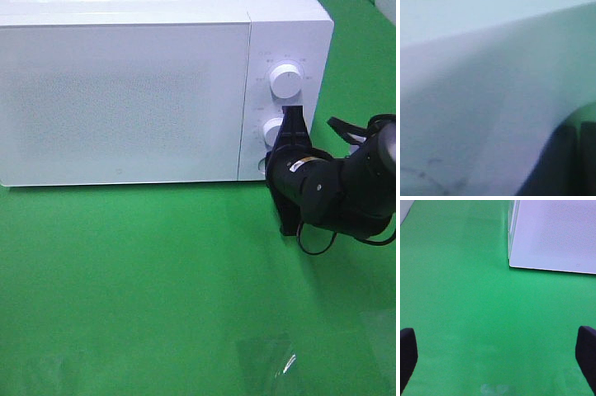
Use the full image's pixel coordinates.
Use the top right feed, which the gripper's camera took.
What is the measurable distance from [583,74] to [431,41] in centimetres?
3.9

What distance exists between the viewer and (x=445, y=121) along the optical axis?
0.332 feet

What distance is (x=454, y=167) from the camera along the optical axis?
106 millimetres

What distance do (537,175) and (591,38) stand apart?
3.7 centimetres

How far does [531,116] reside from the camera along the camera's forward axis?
10.9cm

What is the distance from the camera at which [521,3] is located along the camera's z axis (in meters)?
0.108

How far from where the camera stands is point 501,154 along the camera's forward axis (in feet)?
0.361

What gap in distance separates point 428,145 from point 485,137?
0.013 m

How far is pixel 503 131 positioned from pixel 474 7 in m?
0.030

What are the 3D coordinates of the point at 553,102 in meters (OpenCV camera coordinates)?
(0.013, 0.001, 0.110)

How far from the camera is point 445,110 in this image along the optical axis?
0.100 metres

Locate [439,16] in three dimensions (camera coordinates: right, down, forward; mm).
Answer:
(-13, -18, 104)

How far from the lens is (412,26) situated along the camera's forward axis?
100 mm

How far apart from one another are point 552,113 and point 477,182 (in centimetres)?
2.3

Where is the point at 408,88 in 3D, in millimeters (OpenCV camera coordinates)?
(-18, -2, 95)

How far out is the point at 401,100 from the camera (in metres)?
0.096

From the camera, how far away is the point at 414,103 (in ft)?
0.319
